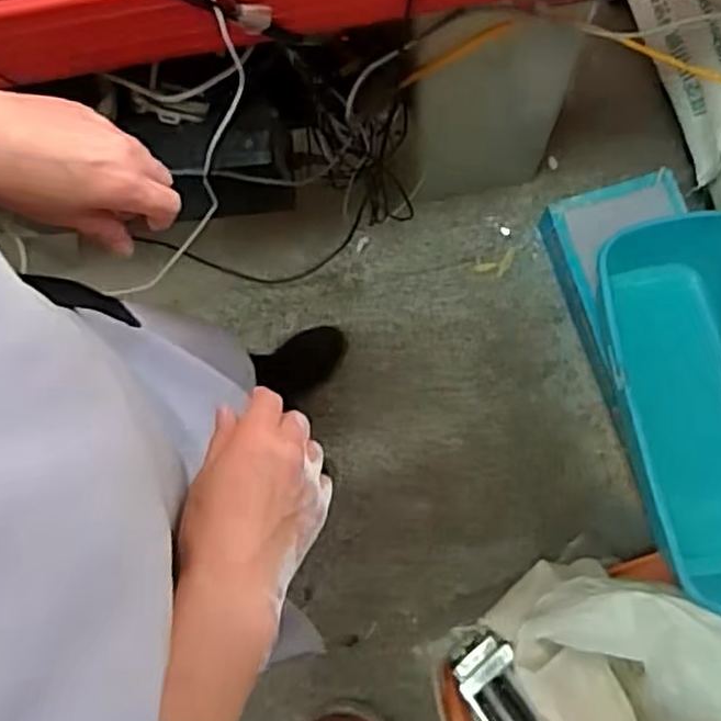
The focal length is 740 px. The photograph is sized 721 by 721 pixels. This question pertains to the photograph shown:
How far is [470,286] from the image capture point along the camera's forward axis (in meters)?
1.325

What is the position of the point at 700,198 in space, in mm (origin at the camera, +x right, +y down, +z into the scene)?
(604, -287, 1221)

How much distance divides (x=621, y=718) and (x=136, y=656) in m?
0.808

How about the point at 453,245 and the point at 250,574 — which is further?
the point at 453,245

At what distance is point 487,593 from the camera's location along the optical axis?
125.4cm

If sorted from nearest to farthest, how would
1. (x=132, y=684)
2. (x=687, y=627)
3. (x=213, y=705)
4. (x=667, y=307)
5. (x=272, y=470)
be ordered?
(x=132, y=684) → (x=213, y=705) → (x=272, y=470) → (x=687, y=627) → (x=667, y=307)

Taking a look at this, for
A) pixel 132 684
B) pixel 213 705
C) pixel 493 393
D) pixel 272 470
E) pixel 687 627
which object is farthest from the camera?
pixel 493 393

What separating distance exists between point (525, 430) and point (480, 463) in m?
0.095

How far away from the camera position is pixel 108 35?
1.994 feet

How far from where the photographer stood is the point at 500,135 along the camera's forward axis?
109.9 centimetres

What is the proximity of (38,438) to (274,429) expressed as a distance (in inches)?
6.98

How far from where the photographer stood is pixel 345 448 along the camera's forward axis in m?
1.318

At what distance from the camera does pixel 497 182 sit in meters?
1.315

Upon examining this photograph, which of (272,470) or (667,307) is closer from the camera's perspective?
(272,470)

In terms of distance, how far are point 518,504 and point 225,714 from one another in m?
0.948

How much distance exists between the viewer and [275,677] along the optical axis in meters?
1.274

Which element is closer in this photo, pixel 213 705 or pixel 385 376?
pixel 213 705

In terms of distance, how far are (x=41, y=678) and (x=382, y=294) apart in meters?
1.133

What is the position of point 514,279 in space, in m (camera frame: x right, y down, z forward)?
(0.285, -0.153, 1.330)

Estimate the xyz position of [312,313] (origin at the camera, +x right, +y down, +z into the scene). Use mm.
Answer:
(-81, -92, 1352)

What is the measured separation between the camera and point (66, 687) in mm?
245

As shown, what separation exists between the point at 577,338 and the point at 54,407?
1126mm

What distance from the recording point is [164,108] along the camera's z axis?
825mm
